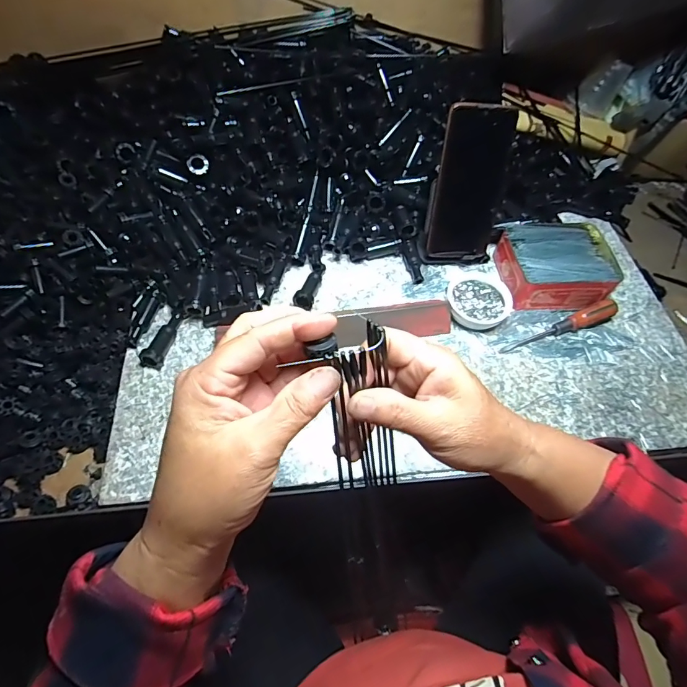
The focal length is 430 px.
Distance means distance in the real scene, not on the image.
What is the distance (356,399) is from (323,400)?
28 mm

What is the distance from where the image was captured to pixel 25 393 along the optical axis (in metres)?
0.436

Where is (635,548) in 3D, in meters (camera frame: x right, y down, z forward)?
(0.196, 0.137, 0.288)

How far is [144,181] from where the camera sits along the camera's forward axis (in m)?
0.506

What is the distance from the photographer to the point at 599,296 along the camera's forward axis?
0.519 meters

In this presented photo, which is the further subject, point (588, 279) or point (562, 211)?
point (562, 211)

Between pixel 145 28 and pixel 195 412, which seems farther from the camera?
pixel 145 28

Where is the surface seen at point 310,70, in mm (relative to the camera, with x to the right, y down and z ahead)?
(-47, -383, 603)

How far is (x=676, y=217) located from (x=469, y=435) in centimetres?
67.2

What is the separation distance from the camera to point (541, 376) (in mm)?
479

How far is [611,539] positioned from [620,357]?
0.898ft

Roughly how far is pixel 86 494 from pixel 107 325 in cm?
17.8

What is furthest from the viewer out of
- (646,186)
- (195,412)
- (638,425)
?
(646,186)

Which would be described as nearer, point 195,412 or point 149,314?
point 195,412

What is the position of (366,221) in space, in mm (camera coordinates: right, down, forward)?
(30, -162, 569)

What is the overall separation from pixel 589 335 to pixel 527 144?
0.309 m

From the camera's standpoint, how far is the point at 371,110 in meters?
0.571

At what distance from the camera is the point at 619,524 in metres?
0.283

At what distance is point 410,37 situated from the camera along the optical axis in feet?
2.062

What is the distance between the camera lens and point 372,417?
0.244 metres

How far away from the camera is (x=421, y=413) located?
24.6 cm

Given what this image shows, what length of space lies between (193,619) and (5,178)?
0.556 metres

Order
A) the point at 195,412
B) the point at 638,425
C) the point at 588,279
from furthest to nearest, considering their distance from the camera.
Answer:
the point at 588,279
the point at 638,425
the point at 195,412
